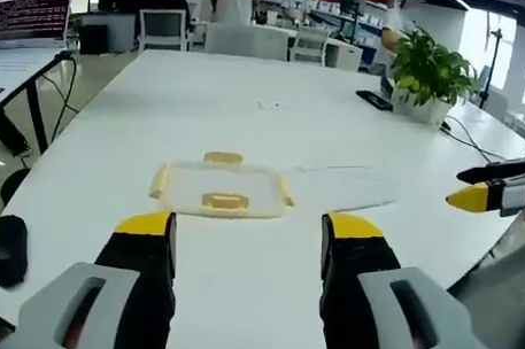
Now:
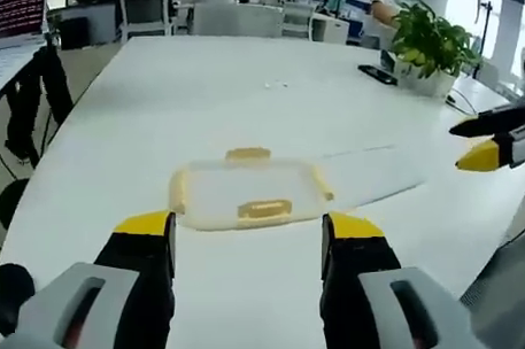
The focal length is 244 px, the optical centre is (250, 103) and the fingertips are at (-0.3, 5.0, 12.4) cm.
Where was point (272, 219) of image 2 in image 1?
[231, 212]
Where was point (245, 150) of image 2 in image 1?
[220, 154]
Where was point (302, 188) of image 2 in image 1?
[268, 192]
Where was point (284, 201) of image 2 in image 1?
[241, 196]
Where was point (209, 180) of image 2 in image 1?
[186, 176]
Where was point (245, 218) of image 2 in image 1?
[207, 207]
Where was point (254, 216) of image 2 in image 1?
[215, 206]
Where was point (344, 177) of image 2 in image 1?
[310, 188]
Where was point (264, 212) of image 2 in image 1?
[224, 204]
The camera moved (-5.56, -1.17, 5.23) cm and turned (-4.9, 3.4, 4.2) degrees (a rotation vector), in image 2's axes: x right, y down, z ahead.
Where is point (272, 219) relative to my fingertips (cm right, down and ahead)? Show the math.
Match in image 1: (231, 212)
Lens distortion: small
Without the rotation = (231, 212) rotated by (4.9, -3.4, -4.2) degrees = (224, 190)
Disparity in x = 224 − 272 = -48 px
Pixels from centre = 224 − 250 = -26 px
Depth = (focal length × move right − pixels from centre × move ahead) ÷ disparity = (244 × (-5.56) − (-26) × 5.23) ÷ (-48) = (-1356.64 − (-135.98)) ÷ (-48) = -1220.66 ÷ (-48) = 25.4 cm
Right of the camera ≈ 2.6 cm
Down from the camera ≈ 13.3 cm
Offset = (right, down, depth) − fingertips = (2.6, 13.3, 25.4) − (-0.3, 5.0, 12.4) = (2.9, 8.3, 13.0) cm
Would the fingertips close on that exact spot? no
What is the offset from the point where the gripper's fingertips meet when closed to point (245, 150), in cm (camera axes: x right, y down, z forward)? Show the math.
Match in image 1: (220, 154)
Lens distortion: small
Without the rotation = (220, 154) rotated by (4.9, -3.4, -4.2) degrees = (209, 135)
Disparity in x = 209 − 245 = -36 px
Pixels from centre = 209 − 250 = -41 px
Depth = (focal length × move right − pixels from centre × move ahead) ÷ disparity = (244 × (-5.56) − (-41) × 5.23) ÷ (-36) = (-1356.64 − (-214.43)) ÷ (-36) = -1142.21 ÷ (-36) = 31.7 cm
Right of the camera ≈ -0.6 cm
Down from the camera ≈ 6.3 cm
Offset = (right, down, depth) − fingertips = (-0.6, 6.3, 31.7) − (-0.3, 5.0, 12.4) = (-0.3, 1.3, 19.3) cm
Would the fingertips close on that exact spot? no
